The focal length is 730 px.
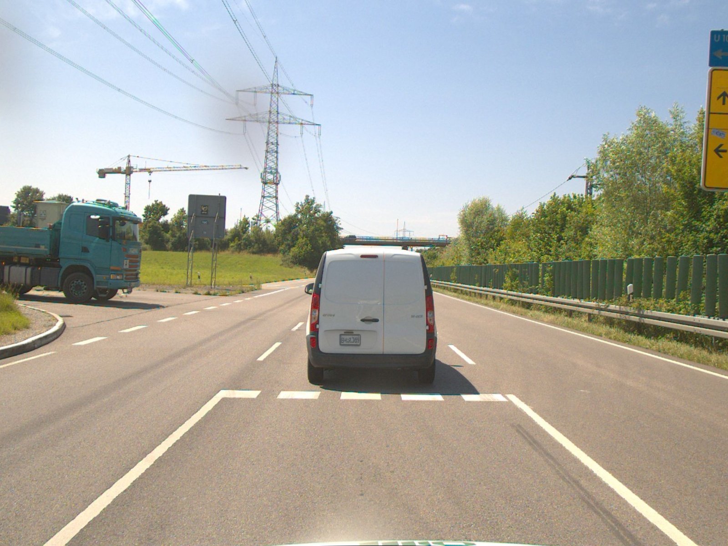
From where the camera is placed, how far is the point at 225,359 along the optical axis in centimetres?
1229

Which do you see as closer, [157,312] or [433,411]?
[433,411]

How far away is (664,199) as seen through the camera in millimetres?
25369

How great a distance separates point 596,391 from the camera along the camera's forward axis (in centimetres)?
946

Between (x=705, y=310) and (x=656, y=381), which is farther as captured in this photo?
(x=705, y=310)

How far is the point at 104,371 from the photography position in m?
10.8

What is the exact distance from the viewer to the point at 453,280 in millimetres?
52783

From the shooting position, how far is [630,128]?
89.7 ft

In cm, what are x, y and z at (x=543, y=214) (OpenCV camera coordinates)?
(912, -286, 3713)

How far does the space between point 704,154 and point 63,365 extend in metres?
13.0

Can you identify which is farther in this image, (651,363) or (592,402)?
(651,363)

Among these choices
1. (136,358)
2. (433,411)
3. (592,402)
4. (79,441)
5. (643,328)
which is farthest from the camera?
(643,328)

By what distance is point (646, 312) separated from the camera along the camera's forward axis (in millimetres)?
17157

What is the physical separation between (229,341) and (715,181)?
425 inches

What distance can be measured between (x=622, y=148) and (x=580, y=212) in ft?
28.4

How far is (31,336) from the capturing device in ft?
47.7

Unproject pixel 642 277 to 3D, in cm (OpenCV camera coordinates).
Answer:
(713, 10, 1866)

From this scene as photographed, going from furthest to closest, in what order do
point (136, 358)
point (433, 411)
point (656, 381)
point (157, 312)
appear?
point (157, 312)
point (136, 358)
point (656, 381)
point (433, 411)

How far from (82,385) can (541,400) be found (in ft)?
18.9

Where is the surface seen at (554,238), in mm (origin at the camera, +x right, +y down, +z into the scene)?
(9026, -1576, 34526)

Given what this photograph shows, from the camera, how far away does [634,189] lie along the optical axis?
2432 centimetres

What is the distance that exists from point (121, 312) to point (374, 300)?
16124mm

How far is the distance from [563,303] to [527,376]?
14166 mm
